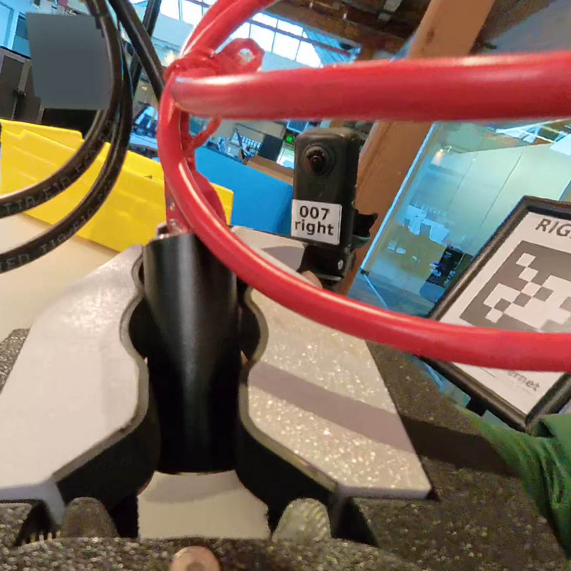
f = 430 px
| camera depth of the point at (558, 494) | 373mm |
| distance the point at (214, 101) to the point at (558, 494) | 412mm |
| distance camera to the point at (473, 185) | 4427mm |
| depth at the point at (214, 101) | 69mm |
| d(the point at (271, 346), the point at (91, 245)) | 472mm |
